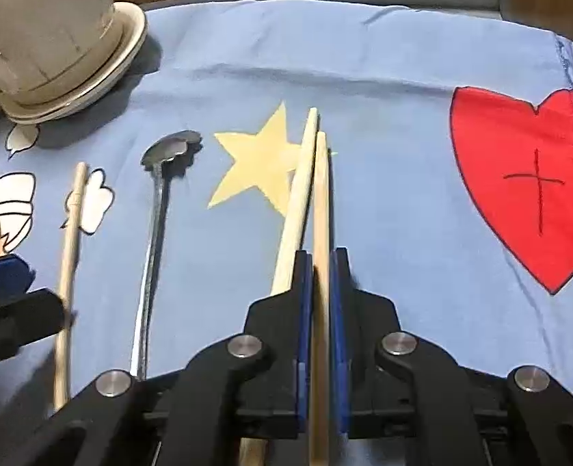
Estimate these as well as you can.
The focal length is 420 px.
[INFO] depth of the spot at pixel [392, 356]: 7.9 cm
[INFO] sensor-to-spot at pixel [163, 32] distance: 22.1 cm
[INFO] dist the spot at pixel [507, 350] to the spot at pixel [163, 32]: 23.5 cm
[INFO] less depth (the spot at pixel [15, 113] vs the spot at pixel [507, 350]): the spot at pixel [507, 350]
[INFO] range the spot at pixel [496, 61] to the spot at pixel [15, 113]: 24.6 cm
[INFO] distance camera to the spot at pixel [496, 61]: 16.2 cm
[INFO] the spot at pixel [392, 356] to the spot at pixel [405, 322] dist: 4.6 cm
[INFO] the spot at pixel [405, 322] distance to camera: 12.3 cm
